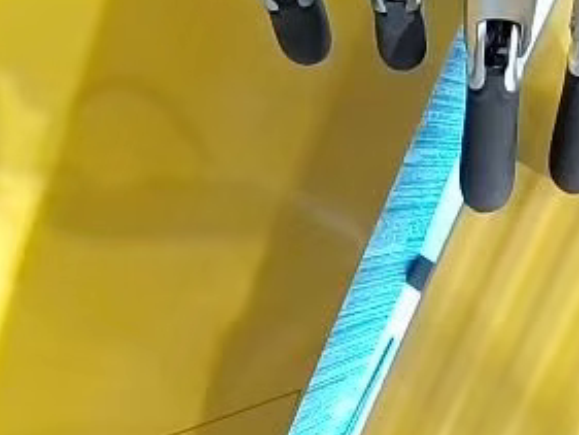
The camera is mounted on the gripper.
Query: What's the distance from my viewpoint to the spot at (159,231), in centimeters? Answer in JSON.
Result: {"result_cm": 43.0}
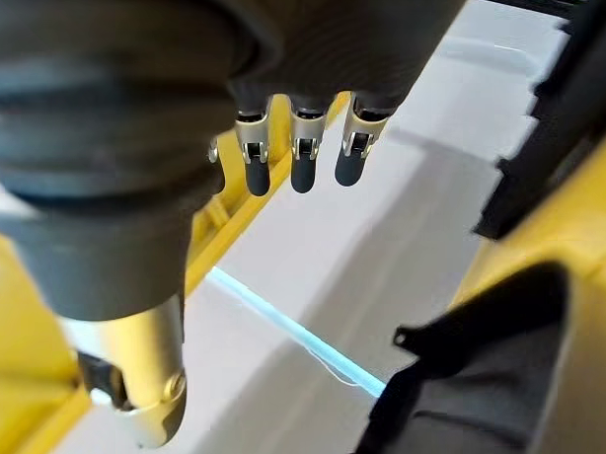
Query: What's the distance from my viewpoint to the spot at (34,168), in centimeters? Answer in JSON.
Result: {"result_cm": 4.5}
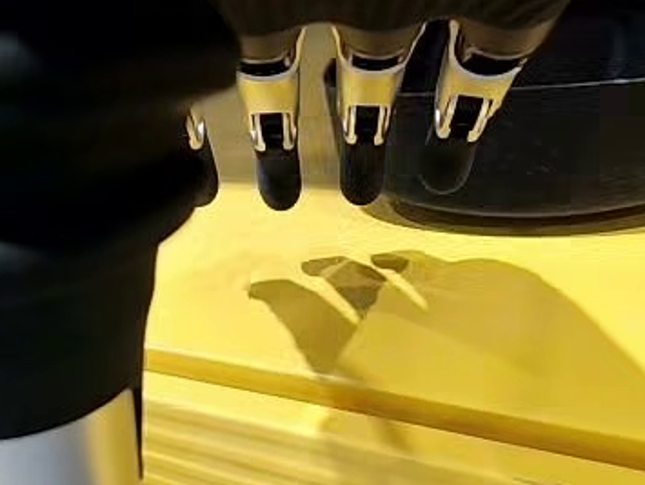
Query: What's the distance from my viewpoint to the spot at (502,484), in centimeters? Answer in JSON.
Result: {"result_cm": 11.1}
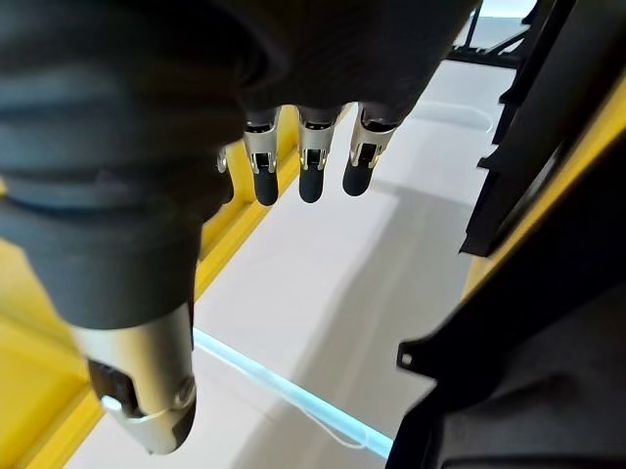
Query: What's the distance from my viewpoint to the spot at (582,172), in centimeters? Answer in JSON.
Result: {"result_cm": 8.8}
